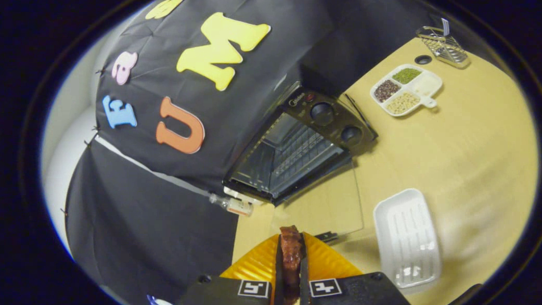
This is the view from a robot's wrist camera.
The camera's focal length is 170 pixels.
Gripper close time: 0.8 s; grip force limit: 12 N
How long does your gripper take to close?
My gripper takes 0.8 s to close.
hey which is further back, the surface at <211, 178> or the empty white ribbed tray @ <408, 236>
The surface at <211, 178>, by depth.
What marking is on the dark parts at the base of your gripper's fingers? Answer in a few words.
Black-and-white square tags
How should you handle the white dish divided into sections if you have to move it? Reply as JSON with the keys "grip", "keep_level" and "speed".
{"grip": "short handle or rim", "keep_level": true, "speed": "slow"}
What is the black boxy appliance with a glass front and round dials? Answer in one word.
Oven
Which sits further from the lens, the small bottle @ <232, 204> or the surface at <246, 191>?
Probably the small bottle @ <232, 204>.
